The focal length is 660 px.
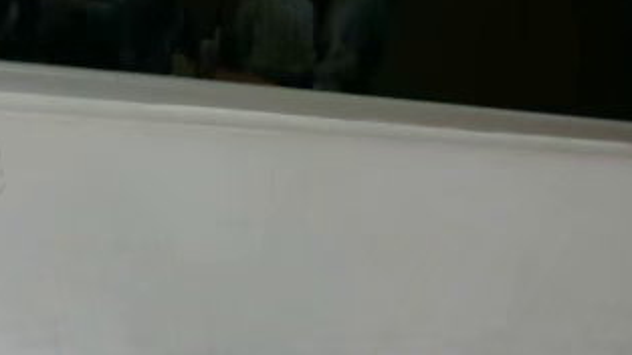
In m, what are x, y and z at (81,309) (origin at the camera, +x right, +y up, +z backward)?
(-0.188, -0.107, -0.501)

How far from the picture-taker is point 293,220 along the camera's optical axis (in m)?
0.568

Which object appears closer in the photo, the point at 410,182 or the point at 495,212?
the point at 410,182

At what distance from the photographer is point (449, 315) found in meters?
0.692

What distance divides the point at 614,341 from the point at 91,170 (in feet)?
2.153

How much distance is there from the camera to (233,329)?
0.577 metres

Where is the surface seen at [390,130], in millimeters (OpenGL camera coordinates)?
(60, 40, -587)

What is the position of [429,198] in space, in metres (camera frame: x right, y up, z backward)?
(0.099, -0.020, -0.628)

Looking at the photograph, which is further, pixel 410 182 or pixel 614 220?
pixel 614 220

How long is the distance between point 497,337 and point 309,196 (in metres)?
0.303

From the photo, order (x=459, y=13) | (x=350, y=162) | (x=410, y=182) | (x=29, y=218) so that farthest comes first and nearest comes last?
(x=459, y=13) → (x=410, y=182) → (x=350, y=162) → (x=29, y=218)

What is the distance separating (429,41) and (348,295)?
0.904ft

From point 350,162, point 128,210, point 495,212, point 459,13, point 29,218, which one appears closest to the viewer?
point 29,218

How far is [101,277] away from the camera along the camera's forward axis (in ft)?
1.644

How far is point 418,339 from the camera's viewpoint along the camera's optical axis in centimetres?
68.6

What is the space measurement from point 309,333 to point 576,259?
1.019 ft

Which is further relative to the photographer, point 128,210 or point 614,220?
point 614,220

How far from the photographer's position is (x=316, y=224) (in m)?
0.580

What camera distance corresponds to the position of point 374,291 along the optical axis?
637mm

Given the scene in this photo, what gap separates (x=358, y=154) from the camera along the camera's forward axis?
577 millimetres

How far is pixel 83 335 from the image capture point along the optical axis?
51.0cm

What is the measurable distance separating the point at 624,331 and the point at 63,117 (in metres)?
0.697

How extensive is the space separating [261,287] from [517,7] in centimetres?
41.2
